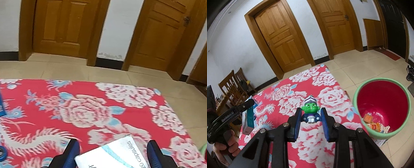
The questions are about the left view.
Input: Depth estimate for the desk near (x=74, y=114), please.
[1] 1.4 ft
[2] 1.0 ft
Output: [2] 1.0 ft
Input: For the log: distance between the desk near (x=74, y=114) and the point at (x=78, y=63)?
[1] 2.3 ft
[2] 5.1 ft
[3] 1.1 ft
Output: [2] 5.1 ft
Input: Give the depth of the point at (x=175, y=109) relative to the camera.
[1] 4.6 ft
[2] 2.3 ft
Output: [1] 4.6 ft
